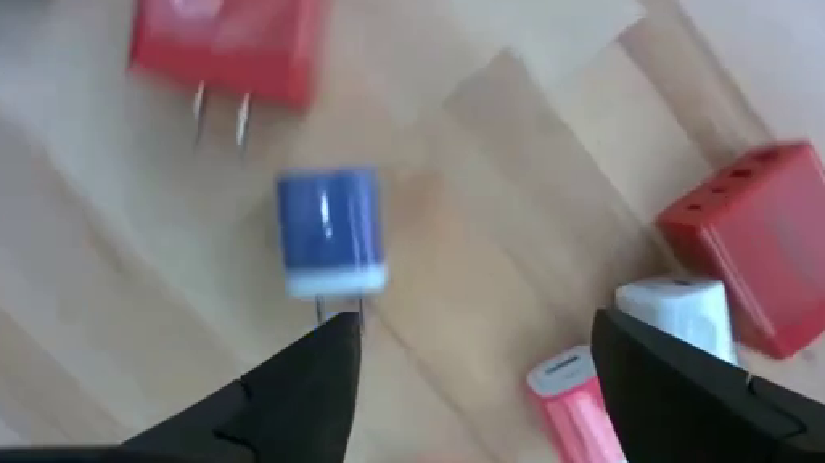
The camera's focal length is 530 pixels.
- I need the small red-and-white plug @ 581,415 at the red block @ 772,246. Do I move it left or right in the picture?
- Right.
- Which lateral direction decreases the gripper's distance from the red plug @ 225,29?
- Left.
- Relative to the gripper, is the blue-and-white plug @ 330,229 positioned on the left or the right in this image?
- Left.
- Relative to the photo, should the red plug @ 225,29 be pushed down or up so it arrives at the small red-and-white plug @ 581,415?
- Down.
- Image-space vertical direction of the small red-and-white plug @ 581,415 relative to the blue-and-white plug @ 330,229: up or down?
- Down.
- Relative to the red block @ 772,246, is the red plug @ 225,29 up or down in the image?
- Up.
